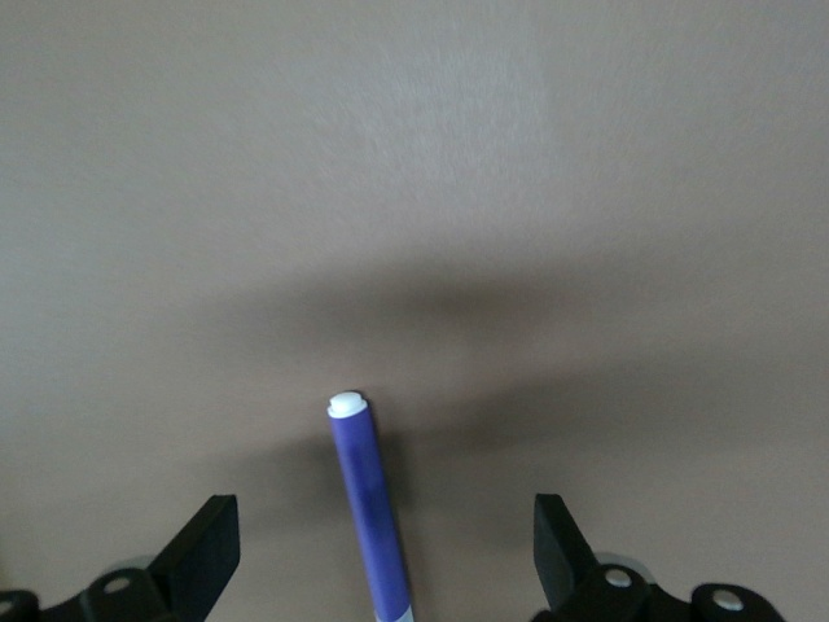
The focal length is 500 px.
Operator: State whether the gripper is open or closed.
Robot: The gripper is open, with a wide gap between its two fingers.
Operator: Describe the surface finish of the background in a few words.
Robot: plain, smooth, with a soft sheen
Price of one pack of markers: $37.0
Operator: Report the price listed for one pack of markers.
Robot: $37.0
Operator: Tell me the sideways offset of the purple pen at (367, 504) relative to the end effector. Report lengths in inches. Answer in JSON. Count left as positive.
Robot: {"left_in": 0.4}
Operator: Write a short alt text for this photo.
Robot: A blue-purple marker with a white end lies on a plain greyish surface between two black gripper fingers.
